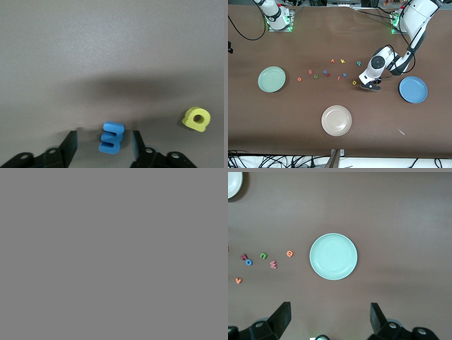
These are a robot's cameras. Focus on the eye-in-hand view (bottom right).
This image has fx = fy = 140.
What forward distance along the gripper's axis separates the fingertips from the green plate at (333, 256), in centimeters? No need to be exact. 43 centimeters.
The green plate at (333, 256) relative to the end effector axis, up/down, as seen from the wrist camera, in centimeters? No need to be exact. Up by 1 centimeter.
